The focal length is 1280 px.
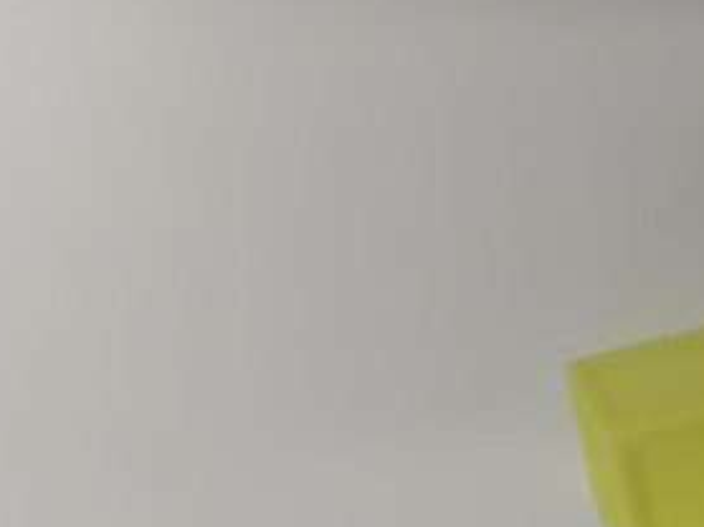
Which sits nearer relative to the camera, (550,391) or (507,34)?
(507,34)

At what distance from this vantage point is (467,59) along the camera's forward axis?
14.44 inches

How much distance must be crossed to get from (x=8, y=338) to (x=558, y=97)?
17.6cm

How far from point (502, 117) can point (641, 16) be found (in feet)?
0.150

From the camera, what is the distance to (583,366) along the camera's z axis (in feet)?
1.260

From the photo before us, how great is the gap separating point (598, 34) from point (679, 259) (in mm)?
70

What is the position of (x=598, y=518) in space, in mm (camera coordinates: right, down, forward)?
(79, 81, 406)

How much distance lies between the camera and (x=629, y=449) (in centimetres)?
34.2

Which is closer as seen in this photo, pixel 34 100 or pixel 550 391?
pixel 34 100

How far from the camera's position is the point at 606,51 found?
1.205ft

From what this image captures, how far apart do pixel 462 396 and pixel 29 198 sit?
5.60 inches

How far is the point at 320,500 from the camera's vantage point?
40.2cm

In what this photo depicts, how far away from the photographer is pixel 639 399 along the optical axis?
0.355 meters

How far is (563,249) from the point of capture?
0.382 m

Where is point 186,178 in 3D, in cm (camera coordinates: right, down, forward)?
(-4.8, -2.4, 37.4)

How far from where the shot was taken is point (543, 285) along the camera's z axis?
385 millimetres

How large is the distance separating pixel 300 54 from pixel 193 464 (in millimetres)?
130

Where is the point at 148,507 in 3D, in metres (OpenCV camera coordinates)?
(-0.065, 0.078, 0.401)

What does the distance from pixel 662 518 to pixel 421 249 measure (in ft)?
0.337

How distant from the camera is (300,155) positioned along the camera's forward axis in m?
0.373
